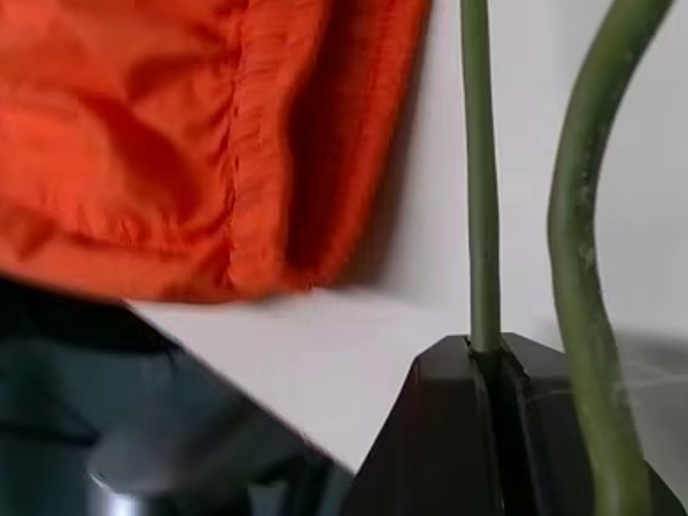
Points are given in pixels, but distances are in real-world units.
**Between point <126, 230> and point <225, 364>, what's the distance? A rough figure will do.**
Straight line: 4 centimetres.

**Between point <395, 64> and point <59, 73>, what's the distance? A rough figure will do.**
Straight line: 10 centimetres.

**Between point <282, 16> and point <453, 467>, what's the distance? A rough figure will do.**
Straight line: 12 centimetres.

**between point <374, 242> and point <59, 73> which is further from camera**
Probably point <59, 73>.

